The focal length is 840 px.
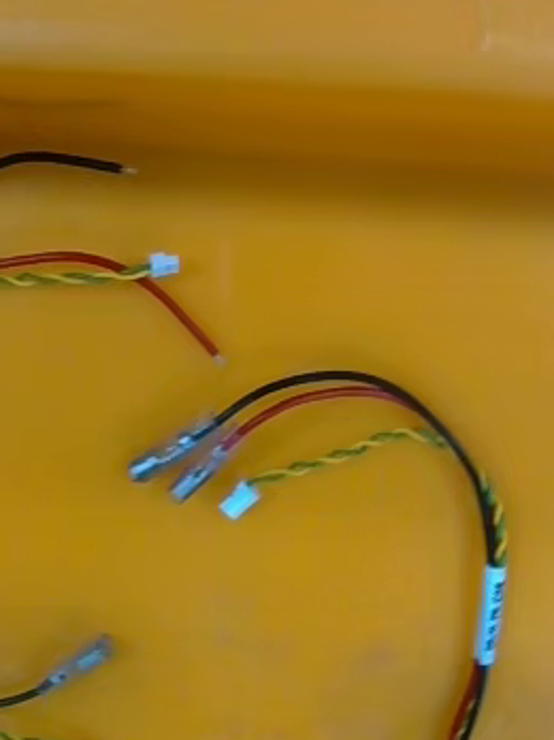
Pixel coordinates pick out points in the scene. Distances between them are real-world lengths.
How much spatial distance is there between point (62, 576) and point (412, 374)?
93 millimetres

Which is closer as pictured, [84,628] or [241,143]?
[241,143]

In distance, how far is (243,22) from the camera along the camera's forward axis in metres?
0.11

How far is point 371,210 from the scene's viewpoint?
17.8cm

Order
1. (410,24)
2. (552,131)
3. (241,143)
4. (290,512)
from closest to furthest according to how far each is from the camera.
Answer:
(410,24) < (552,131) < (241,143) < (290,512)

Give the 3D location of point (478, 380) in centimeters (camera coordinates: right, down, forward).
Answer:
(4.3, 0.3, 18.4)

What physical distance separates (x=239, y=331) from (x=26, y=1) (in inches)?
3.35

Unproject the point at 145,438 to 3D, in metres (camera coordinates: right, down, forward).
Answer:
(-0.029, 0.015, 0.186)

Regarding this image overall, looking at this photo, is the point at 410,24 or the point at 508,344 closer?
the point at 410,24

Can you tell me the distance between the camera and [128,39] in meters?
0.11

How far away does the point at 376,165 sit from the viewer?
0.573 ft

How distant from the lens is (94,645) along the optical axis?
0.19m

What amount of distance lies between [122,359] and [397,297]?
6.0 centimetres

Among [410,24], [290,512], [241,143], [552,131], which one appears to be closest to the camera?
[410,24]

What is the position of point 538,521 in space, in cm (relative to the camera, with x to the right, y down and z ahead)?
(5.8, 3.4, 18.9)

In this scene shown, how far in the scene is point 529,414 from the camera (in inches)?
7.28

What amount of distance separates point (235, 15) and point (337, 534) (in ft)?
0.38

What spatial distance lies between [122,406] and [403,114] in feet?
0.29

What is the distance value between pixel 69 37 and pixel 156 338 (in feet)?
0.26

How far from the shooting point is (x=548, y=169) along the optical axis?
0.570 feet

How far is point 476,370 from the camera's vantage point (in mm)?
183

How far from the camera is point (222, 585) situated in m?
0.19

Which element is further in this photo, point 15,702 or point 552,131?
point 15,702
